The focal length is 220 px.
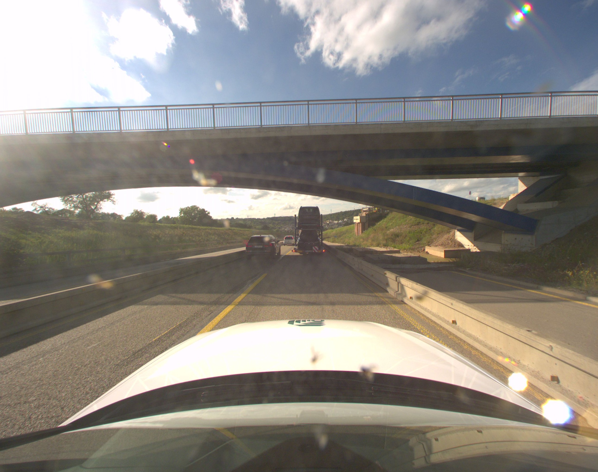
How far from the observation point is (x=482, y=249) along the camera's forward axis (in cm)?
1847

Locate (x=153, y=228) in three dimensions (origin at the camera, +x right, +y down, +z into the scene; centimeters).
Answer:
(-4826, -192, 7205)

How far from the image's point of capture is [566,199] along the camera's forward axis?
52.4 ft

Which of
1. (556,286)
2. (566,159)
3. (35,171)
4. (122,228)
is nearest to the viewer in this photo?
(556,286)

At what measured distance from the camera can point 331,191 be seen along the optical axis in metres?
19.3

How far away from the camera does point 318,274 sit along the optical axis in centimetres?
875

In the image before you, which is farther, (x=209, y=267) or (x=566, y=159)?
(x=566, y=159)

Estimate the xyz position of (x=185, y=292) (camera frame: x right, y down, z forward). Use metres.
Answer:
(-3.27, 1.58, 6.24)

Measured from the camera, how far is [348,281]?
7.37 metres

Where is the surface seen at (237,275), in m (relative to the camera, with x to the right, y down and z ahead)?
(-2.57, 1.58, 8.72)

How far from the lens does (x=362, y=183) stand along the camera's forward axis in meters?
14.2

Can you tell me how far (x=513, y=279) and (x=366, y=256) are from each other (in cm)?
1252

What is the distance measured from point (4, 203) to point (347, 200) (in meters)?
31.4

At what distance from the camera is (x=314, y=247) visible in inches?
662

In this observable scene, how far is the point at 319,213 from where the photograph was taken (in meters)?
17.5

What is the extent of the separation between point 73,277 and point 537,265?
19033mm

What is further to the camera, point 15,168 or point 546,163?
point 546,163

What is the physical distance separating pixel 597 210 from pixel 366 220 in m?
31.6

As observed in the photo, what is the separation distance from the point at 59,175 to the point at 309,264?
18818 mm

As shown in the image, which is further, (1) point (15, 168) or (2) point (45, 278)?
(1) point (15, 168)

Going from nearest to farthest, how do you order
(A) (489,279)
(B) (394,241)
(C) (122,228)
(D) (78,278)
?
(A) (489,279) < (D) (78,278) < (B) (394,241) < (C) (122,228)

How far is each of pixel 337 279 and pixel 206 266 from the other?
6408 millimetres

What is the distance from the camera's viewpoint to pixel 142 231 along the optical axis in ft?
213
